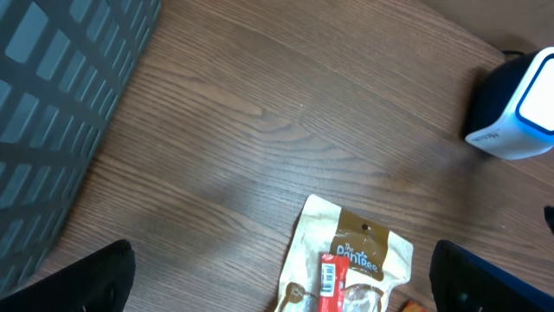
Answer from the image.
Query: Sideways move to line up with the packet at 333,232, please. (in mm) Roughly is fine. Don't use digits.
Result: right by sixty-four millimetres
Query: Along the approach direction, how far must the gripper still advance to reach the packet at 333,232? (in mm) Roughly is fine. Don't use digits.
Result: one hundred eighty-two millimetres
